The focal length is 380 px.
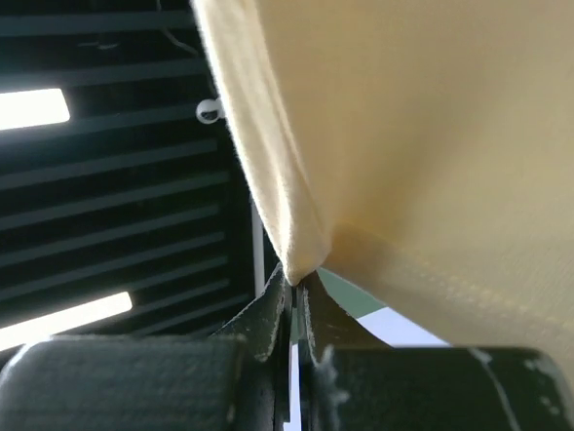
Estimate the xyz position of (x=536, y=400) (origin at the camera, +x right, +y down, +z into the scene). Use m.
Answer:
(0.020, 0.015, 0.030)

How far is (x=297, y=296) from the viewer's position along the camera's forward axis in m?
0.105

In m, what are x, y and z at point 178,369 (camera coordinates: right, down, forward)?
(-0.009, 0.013, 0.033)

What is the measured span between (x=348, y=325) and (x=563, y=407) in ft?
0.185

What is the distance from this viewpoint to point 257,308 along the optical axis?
0.312 feet

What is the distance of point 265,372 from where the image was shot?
0.144ft

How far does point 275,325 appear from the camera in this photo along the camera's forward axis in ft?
0.277

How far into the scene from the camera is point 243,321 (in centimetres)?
8.7

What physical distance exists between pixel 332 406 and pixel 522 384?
0.63 inches

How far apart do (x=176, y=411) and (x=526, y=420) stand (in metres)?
0.028

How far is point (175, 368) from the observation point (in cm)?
3.3

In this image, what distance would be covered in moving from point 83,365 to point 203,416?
12 millimetres

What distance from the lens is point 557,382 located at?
30 mm

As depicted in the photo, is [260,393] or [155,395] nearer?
[155,395]

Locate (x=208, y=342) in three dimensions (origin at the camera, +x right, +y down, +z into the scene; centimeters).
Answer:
(-0.7, 1.1, 3.4)

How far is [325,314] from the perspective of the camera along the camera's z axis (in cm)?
9.0

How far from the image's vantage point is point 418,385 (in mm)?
31

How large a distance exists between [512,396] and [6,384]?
0.043 meters
